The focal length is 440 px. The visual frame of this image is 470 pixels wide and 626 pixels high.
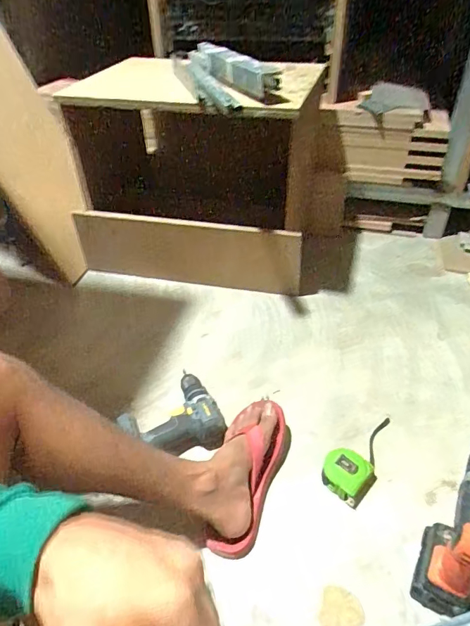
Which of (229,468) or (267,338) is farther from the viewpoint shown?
(267,338)

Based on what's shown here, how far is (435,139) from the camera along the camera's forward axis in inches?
44.78

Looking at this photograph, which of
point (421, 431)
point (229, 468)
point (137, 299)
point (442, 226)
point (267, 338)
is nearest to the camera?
point (229, 468)

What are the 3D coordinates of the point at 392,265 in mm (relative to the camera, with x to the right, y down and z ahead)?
(438, -132, 1216)

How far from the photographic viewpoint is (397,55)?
3.900 ft

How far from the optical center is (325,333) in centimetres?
101.9

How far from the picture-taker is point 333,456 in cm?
74.4

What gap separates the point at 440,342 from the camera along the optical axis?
39.07 inches

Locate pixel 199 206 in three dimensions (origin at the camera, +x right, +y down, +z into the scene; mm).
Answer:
(-92, -277, 1141)

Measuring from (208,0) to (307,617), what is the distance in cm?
139.3

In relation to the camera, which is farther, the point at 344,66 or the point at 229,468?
the point at 344,66

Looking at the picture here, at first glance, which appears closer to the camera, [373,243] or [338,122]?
[338,122]

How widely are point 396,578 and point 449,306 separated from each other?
67.1 cm

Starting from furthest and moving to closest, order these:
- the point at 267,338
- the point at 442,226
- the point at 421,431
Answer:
the point at 442,226
the point at 267,338
the point at 421,431

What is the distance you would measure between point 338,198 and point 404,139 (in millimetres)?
231

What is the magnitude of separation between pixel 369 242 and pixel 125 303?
73.3cm

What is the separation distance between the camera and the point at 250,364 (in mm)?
971

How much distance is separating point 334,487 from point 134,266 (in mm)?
816

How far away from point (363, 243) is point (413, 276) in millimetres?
194

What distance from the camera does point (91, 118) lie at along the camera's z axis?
1.002 m

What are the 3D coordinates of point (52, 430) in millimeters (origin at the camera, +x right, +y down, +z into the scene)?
(-222, 143, 532)

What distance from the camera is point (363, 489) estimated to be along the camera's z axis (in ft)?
2.393

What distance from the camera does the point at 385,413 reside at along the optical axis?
0.849 m
